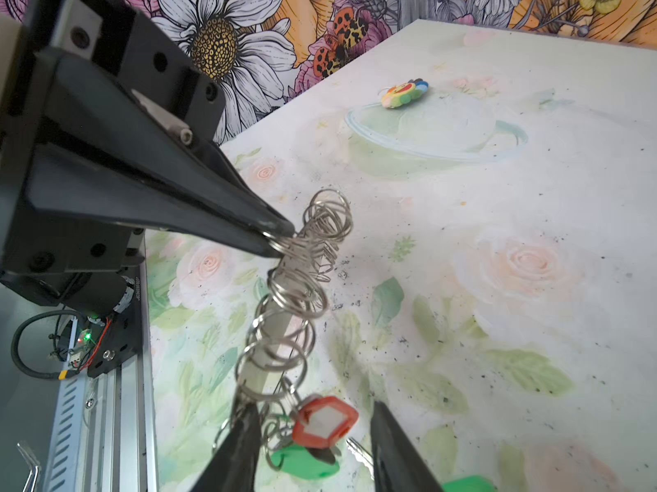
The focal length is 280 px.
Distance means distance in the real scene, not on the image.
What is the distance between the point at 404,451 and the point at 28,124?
0.141 metres

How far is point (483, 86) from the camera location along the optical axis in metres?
0.433

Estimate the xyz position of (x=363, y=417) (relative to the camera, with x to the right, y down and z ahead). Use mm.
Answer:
(28, 130, 219)

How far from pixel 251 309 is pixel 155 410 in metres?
0.136

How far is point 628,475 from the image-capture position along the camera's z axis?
166 mm

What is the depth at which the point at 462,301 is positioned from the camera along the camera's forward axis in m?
0.253

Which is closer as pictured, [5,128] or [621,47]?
[5,128]

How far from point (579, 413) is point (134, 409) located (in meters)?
0.398

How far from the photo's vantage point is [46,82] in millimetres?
82

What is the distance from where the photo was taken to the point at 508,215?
0.958 ft

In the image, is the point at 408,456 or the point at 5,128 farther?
the point at 5,128

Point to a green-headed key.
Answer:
(302,464)

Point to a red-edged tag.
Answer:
(325, 421)

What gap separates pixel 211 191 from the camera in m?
0.086

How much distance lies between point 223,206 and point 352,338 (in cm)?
20.5

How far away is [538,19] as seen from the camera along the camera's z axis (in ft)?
1.645

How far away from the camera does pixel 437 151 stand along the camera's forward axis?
379mm

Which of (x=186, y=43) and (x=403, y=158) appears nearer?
(x=403, y=158)

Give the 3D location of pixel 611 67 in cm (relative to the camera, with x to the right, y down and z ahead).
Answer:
(35.1, -20.8, 37.7)
